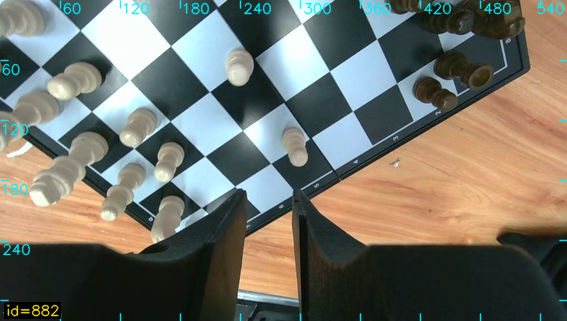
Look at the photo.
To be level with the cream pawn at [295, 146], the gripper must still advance four centimetres.
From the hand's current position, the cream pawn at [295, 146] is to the right.
